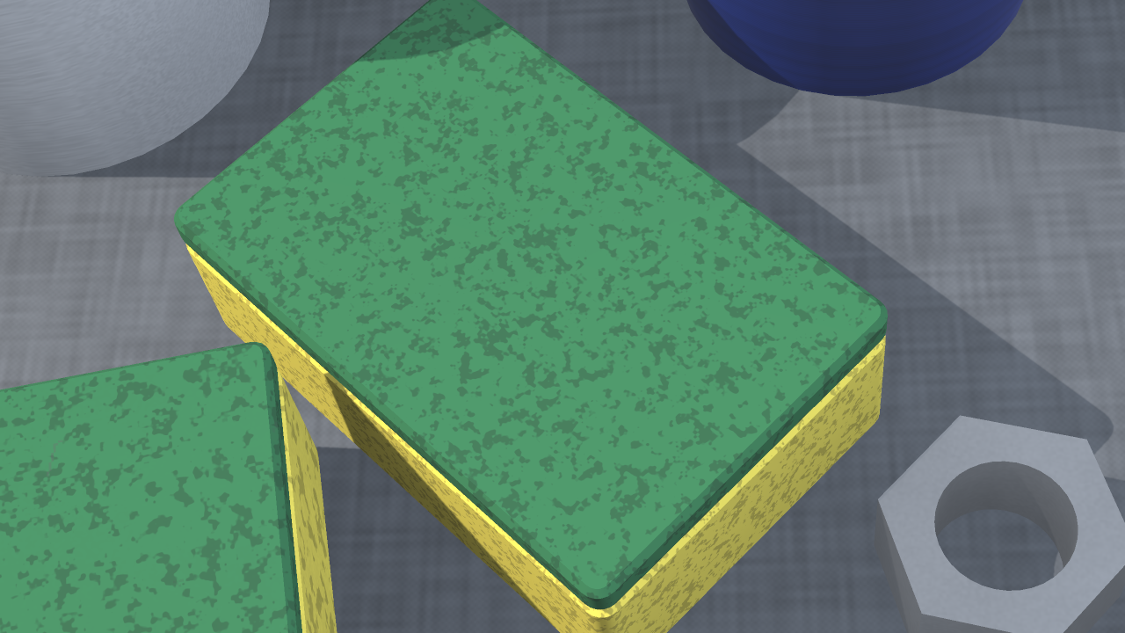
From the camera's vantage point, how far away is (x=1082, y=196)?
0.33 metres

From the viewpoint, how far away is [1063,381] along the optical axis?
12.17 inches

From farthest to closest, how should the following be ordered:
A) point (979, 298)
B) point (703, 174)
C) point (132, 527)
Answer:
point (979, 298) → point (703, 174) → point (132, 527)

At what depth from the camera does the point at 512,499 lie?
0.27m

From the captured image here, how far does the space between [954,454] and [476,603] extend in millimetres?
76

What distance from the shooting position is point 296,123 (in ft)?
1.01

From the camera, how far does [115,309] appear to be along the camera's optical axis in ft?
1.10

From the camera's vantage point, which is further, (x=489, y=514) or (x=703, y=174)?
(x=703, y=174)

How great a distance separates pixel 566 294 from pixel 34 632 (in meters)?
0.09

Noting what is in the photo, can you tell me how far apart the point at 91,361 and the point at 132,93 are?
0.05 meters

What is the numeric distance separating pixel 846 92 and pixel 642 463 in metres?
0.10

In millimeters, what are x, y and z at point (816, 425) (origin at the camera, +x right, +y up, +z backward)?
(37, -16, -286)

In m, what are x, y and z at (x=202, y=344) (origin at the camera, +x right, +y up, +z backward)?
(-0.061, -0.005, -0.329)

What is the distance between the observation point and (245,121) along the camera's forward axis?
1.154 feet

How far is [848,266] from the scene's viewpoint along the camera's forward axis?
32.4 centimetres

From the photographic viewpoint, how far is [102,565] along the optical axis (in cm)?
27.0

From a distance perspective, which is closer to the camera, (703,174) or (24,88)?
(703,174)
